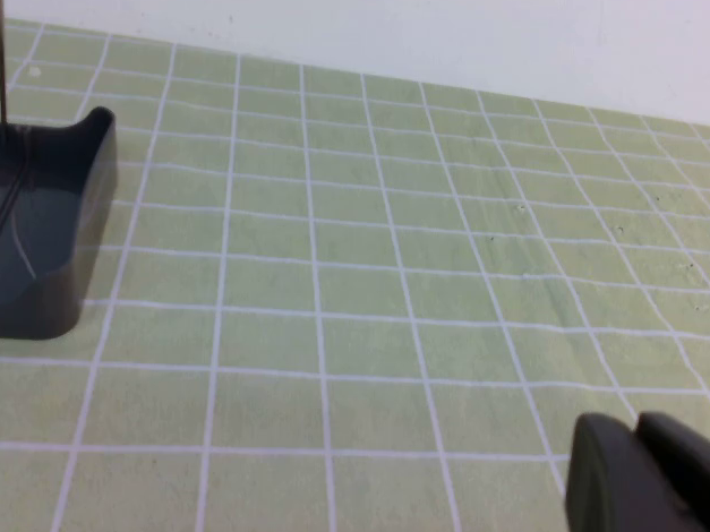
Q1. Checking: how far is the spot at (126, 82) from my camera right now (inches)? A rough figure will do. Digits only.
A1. 21

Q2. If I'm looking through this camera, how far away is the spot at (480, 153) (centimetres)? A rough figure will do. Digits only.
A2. 56

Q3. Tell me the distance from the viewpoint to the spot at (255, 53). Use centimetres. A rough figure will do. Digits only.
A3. 61

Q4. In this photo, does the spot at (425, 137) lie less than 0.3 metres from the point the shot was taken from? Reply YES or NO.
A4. NO

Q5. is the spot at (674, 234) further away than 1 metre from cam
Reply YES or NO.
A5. NO

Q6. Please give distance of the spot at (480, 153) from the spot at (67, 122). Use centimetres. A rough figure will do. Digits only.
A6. 31

